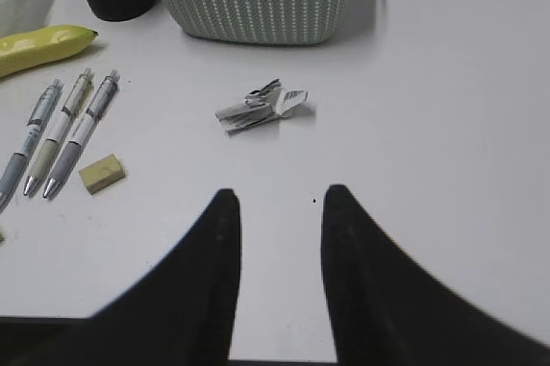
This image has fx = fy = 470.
**Relative to the gripper, how far over to the left or right is the paper at [260, 105]? [m]**
left 0.014 m

**What forward distance along the approach axis separates the fingertips from the paper at [260, 105]? [m]**
0.278 m

